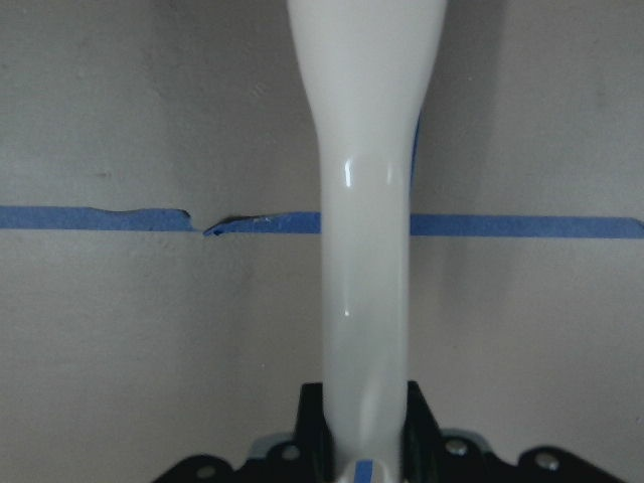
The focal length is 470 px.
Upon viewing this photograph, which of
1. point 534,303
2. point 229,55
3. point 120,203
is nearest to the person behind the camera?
point 229,55

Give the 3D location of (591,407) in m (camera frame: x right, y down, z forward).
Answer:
(0.143, 0.087, 0.248)

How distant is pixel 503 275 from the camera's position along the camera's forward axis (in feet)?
0.681

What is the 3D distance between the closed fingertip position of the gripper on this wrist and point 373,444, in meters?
0.028

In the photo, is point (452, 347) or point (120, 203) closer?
point (120, 203)

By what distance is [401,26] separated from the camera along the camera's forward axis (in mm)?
114

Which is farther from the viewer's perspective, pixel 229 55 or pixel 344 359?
pixel 229 55

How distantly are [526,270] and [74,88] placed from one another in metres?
0.195

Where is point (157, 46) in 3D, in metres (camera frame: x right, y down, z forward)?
(-0.057, -0.067, 0.159)

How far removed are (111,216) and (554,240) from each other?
0.186m

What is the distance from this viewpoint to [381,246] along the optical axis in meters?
0.124

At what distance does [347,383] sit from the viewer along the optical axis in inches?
5.10

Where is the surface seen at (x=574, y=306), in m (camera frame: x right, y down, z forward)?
(0.117, 0.029, 0.217)

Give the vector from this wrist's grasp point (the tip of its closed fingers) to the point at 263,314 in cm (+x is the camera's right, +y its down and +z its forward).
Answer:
(-3.9, -2.5, 5.1)

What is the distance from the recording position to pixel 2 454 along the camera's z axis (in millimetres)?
246

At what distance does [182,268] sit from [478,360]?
0.147 meters

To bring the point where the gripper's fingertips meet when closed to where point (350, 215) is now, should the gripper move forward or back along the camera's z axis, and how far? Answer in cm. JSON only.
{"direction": "back", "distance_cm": 3.7}

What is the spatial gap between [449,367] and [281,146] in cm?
13.7

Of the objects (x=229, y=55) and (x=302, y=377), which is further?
(x=302, y=377)

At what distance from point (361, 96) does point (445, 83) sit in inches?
2.59

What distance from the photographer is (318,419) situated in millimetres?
133

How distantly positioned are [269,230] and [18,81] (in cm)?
10.4

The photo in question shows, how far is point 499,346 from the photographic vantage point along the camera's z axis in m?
0.226

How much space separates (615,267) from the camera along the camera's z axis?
20.8 centimetres

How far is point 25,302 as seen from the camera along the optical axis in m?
0.204

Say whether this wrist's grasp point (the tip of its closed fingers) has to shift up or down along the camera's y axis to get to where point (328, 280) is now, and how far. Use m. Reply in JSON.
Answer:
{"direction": "up", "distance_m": 0.047}

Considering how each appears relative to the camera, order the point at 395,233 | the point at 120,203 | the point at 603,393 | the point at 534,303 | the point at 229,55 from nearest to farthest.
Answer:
1. the point at 395,233
2. the point at 229,55
3. the point at 120,203
4. the point at 534,303
5. the point at 603,393
